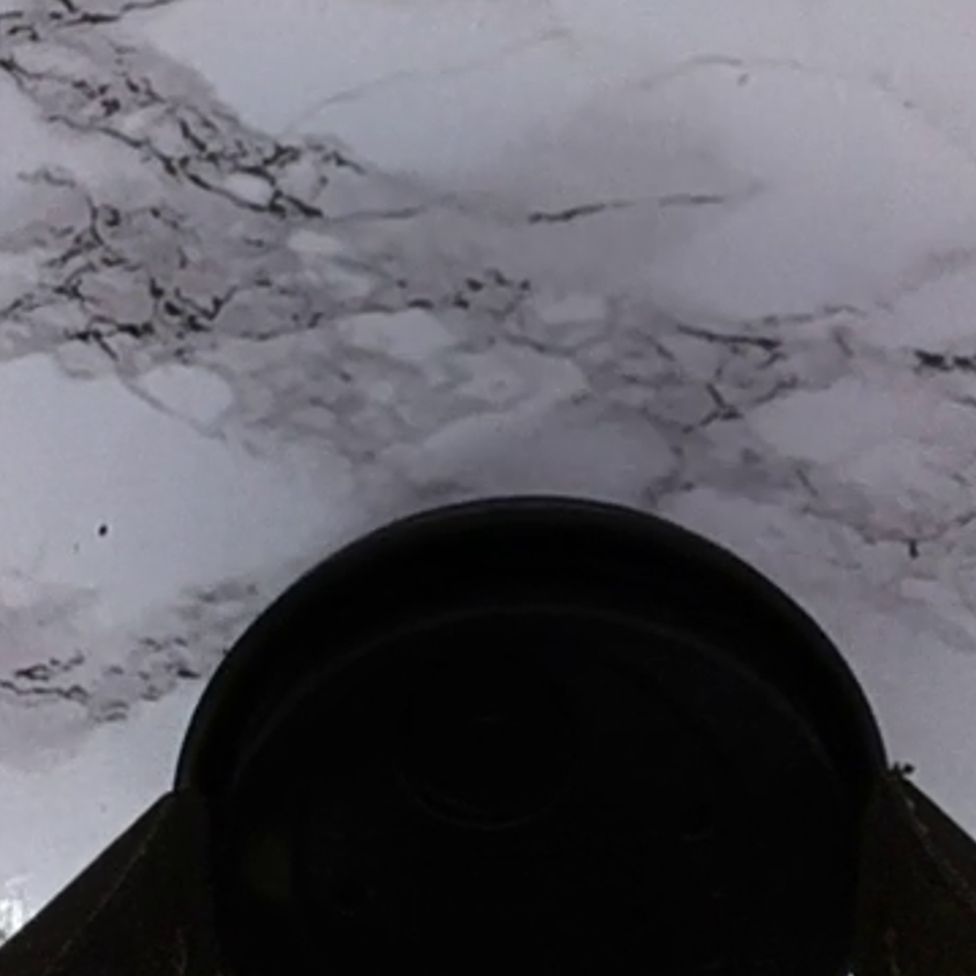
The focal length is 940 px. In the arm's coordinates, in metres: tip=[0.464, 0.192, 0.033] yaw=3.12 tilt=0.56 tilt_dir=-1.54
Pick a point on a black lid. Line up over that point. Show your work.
Black lid: pixel (534, 765)
Spot straight below the gripper: (536, 846)
Error right in the image ≈ 0.000 m
Error up in the image ≈ 0.012 m
Image right, in the arm's axes = (cos(yaw), sin(yaw)) = (cos(3.12), sin(3.12)) = (-1.000, 0.022)
Image up, in the arm's axes = (-sin(yaw), cos(yaw)) = (-0.022, -1.000)
Move = error right × image right + error up × image up = 0.000 × (-1.000, 0.022) + 0.012 × (-0.022, -1.000) = (0.000, -0.012) m
Target = tip + move = (0.464, 0.192) + (0.000, -0.012) = (0.464, 0.180) m
Distance to move = √(0.000² + (-0.012)²) = 0.012 m
Lined up before the move (within 0.02 m)? 0.012 < 0.02, so yes
